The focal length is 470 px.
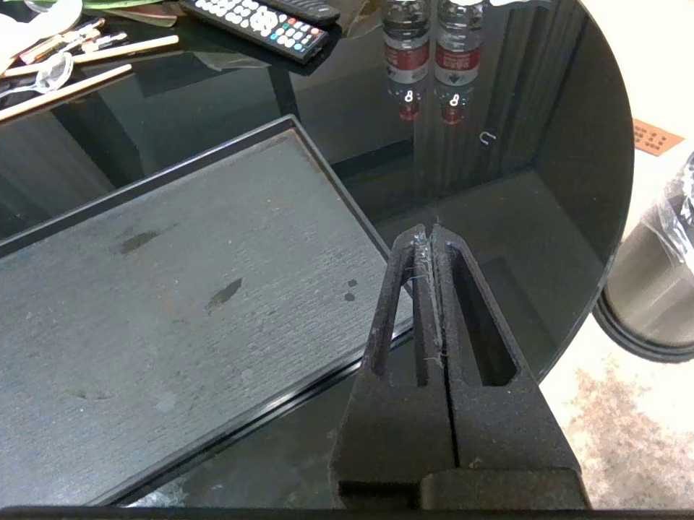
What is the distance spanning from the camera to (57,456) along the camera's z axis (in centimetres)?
33.9

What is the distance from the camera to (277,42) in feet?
1.735

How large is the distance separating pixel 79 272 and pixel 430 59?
40.7 centimetres

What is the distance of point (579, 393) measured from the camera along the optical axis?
0.741 metres

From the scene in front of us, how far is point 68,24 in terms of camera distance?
585mm

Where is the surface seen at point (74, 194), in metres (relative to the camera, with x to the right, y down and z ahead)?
(-0.256, -0.062, 0.467)

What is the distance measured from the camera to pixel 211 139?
0.485 metres

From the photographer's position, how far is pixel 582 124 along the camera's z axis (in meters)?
0.451

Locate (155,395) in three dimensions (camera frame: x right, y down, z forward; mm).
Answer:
(-138, 98, 353)

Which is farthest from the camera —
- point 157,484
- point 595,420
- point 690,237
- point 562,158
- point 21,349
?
point 595,420

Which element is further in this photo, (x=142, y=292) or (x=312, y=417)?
(x=142, y=292)

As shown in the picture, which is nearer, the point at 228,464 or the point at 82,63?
the point at 228,464

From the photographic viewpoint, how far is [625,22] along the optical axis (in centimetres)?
109.8

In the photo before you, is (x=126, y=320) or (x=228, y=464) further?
(x=126, y=320)

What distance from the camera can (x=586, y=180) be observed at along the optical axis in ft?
1.369

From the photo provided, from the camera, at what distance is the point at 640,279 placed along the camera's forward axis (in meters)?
0.692

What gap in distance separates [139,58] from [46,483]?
446 millimetres

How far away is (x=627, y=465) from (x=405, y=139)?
61.0 cm

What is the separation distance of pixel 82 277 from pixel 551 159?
1.406 ft

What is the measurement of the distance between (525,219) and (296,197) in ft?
0.671

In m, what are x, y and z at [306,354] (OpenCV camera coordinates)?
(-0.029, 0.071, 0.357)

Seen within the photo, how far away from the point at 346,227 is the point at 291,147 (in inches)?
4.27

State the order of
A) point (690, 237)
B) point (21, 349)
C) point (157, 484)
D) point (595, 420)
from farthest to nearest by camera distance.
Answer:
1. point (595, 420)
2. point (690, 237)
3. point (21, 349)
4. point (157, 484)
